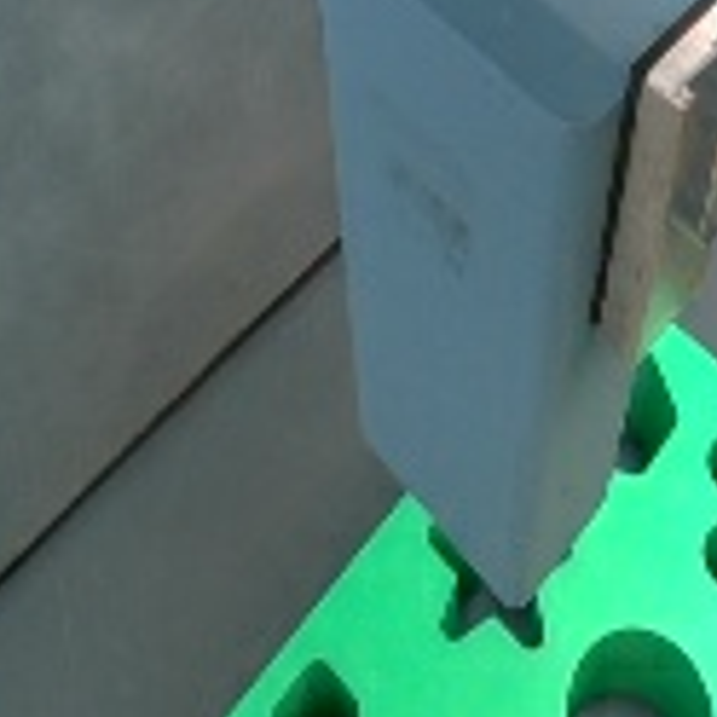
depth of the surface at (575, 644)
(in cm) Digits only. 32.9
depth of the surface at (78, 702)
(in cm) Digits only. 39.7
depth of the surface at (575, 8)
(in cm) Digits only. 11.2
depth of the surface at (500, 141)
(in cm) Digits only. 11.4
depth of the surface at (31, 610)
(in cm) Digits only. 41.9
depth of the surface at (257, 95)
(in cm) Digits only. 46.4
